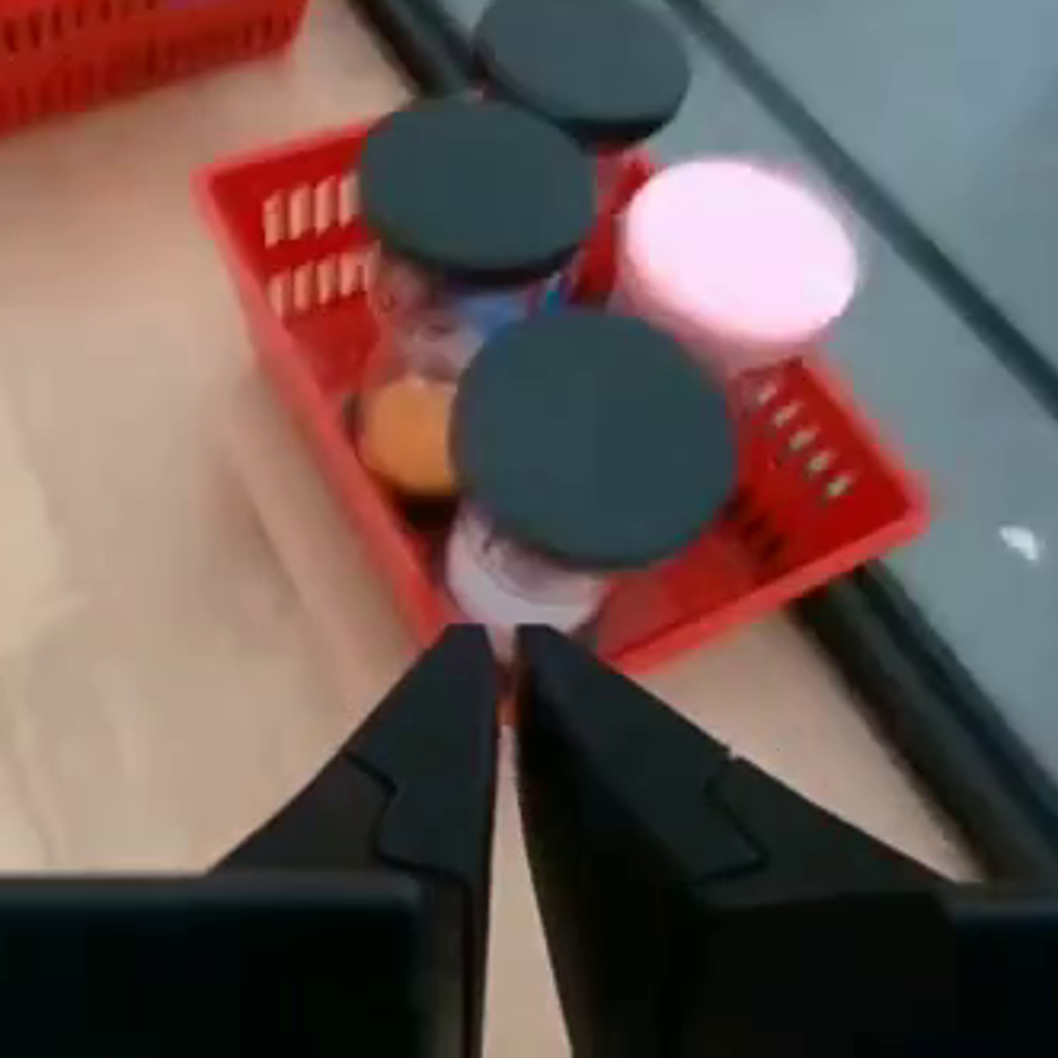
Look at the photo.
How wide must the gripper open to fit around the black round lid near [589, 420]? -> My estimate is 0.044 meters.
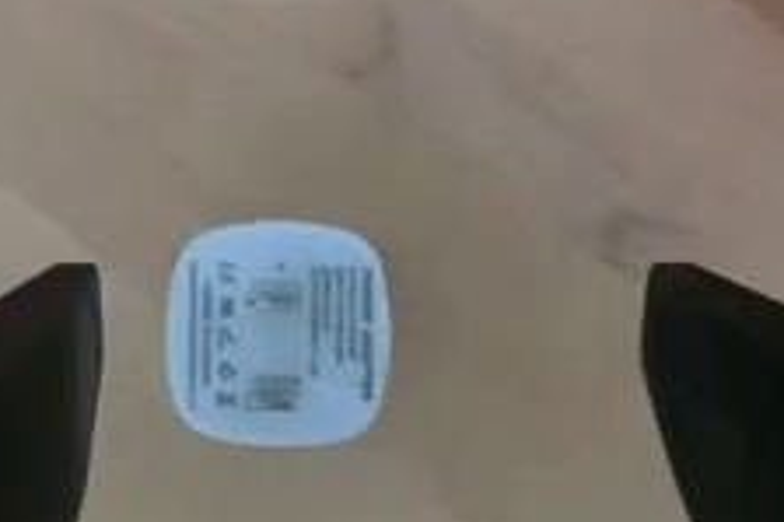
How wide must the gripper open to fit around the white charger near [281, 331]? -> My estimate is 0.028 meters.
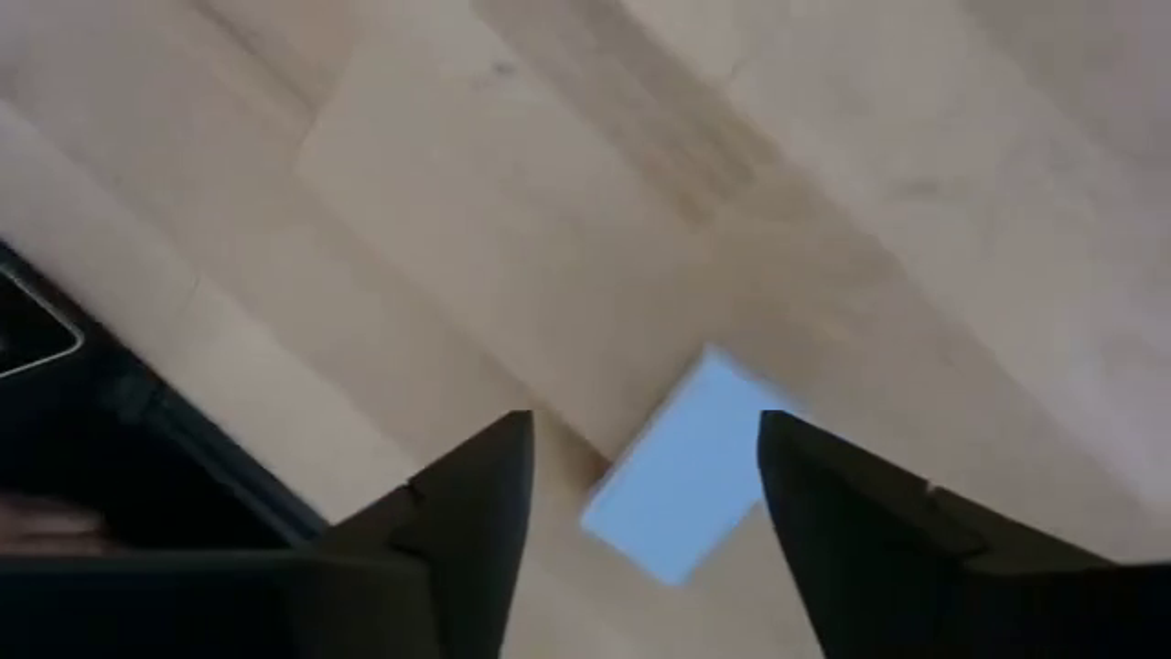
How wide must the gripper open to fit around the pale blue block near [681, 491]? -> My estimate is 0.033 meters.
